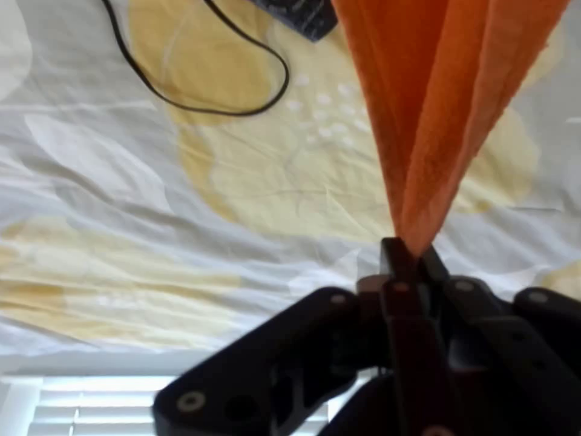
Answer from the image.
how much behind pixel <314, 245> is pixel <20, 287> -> approx. 107 millimetres
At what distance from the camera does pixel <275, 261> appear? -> approx. 656 millimetres
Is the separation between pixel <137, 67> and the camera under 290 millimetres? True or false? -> false
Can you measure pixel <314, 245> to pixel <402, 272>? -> approx. 496 millimetres
